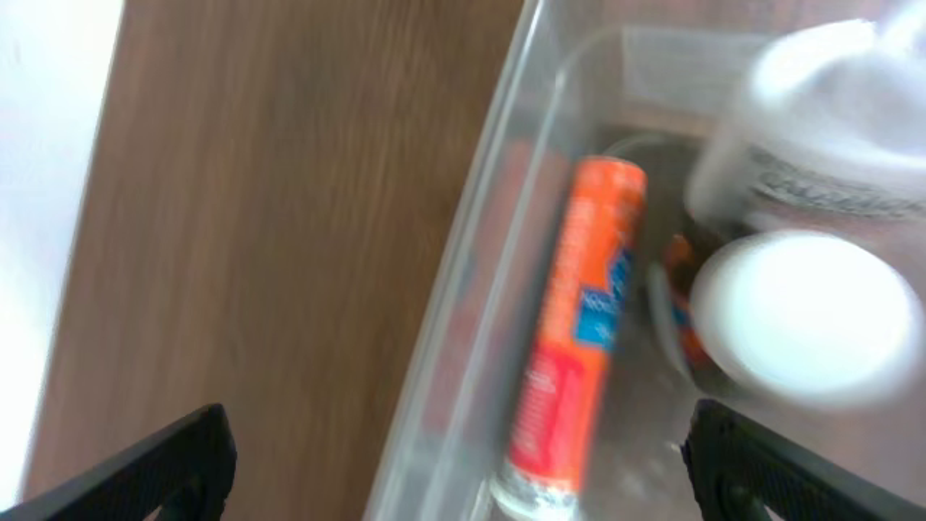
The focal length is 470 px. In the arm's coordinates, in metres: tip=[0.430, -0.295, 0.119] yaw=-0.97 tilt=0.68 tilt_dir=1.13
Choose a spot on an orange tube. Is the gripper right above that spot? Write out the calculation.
Orange tube: pixel (570, 333)
Going straight down, the gripper lands at: (551, 377)
Gap right in the image ~ 0.008 m
Gap up in the image ~ 0.017 m
Image right, in the arm's axes = (cos(yaw), sin(yaw)) = (cos(-0.97), sin(-0.97)) = (0.565, -0.825)
Image up, in the arm's axes = (-sin(yaw), cos(yaw)) = (0.825, 0.565)
Move = gap right * image right + gap up * image up = 0.008 * (0.565, -0.825) + 0.017 * (0.825, 0.565) = (0.019, 0.003) m
Target = tip + move = (0.430, -0.295) + (0.019, 0.003) = (0.449, -0.292) m
Length of the move = sqrt(0.019**2 + 0.003**2) = 0.019 m
Lined up (within 0.02 m)? 0.019 < 0.02, so yes
